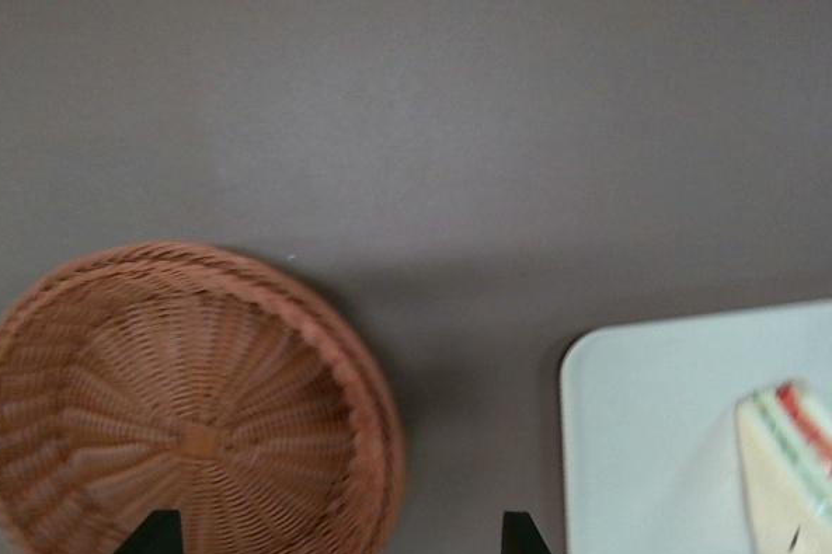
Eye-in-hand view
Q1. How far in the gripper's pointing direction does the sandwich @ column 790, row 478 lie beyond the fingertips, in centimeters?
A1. 24.1 cm

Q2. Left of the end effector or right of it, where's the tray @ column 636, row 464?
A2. Right

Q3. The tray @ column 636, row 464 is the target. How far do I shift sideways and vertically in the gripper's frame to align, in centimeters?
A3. Right 20.6 cm, down 8.3 cm

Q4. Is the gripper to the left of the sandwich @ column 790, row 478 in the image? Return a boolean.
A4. True

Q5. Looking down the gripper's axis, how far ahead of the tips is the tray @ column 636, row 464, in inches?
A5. 9.6 in

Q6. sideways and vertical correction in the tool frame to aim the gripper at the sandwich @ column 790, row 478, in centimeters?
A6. Right 32.6 cm, down 9.4 cm

